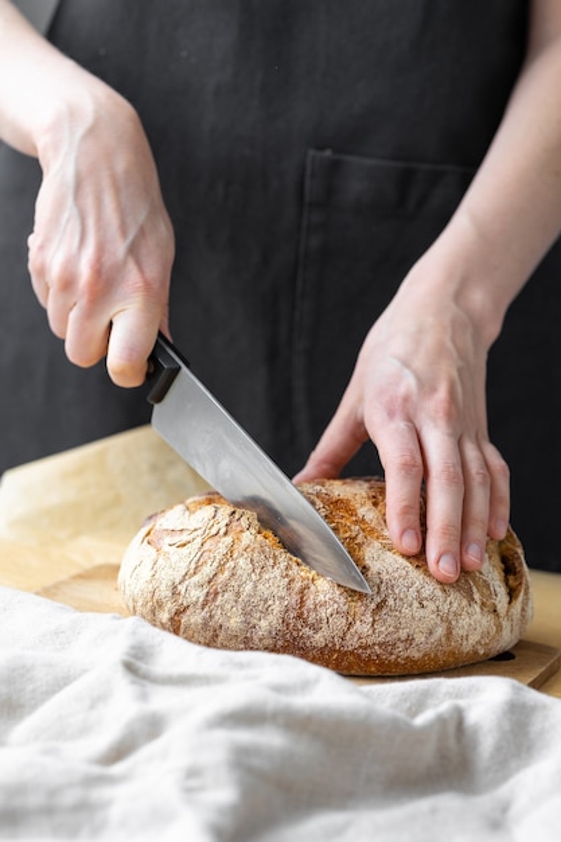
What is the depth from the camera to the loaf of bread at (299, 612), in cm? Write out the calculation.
Edge pixels: (117, 576), (528, 576)
Real size across the line of sight ≈ 20.6 cm
Size in the image = 528 - 117 = 411 px
Focal length ≈ 1630 px
Depth = focal length · real size / size in the image = 1630 · 20.6 / 411 = 81.7 cm
